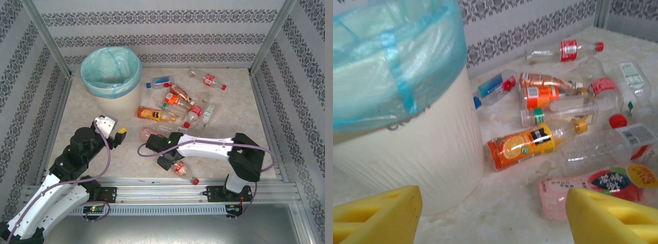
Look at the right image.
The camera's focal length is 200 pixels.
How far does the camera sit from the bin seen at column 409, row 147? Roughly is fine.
23 centimetres from the camera.

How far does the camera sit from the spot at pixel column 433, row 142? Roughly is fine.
25 centimetres from the camera.

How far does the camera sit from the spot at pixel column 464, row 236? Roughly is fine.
33 centimetres from the camera.

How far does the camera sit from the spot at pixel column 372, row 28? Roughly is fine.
35 centimetres from the camera.

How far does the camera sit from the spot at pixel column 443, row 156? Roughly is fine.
27 centimetres from the camera.

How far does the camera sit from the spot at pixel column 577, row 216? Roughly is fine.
8 centimetres from the camera.

